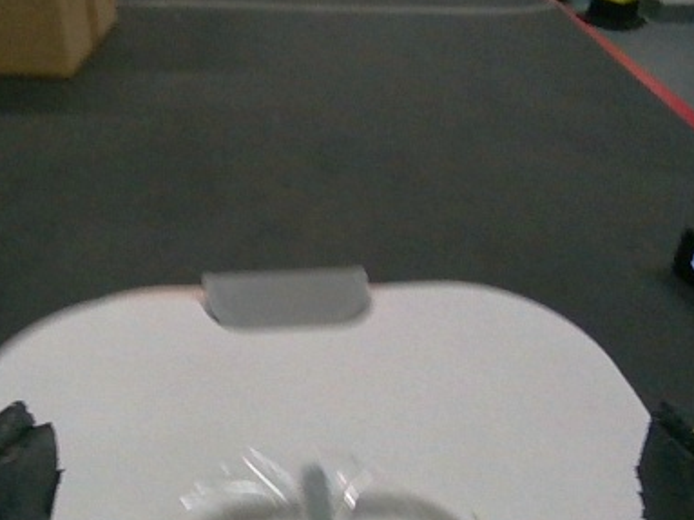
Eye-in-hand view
The z-distance from the camera to the spot at pixel (x=535, y=13) is 127.6 cm.
The z-distance from the camera to the spot at pixel (x=615, y=180) is 78.0 cm.
The z-distance from the camera to the spot at pixel (x=42, y=80) is 91.0 cm.
The z-distance from the camera to the spot at pixel (x=395, y=196) is 72.3 cm.
The z-distance from the camera to the spot at pixel (x=312, y=495) is 21.3 cm.
The z-distance from the camera to the spot at pixel (x=564, y=220) is 70.3 cm.
The image puts the spot at pixel (x=89, y=180) at a depth of 70.7 cm.
Between the spot at pixel (x=312, y=495) and the spot at pixel (x=564, y=220), the distance is 54.4 cm.
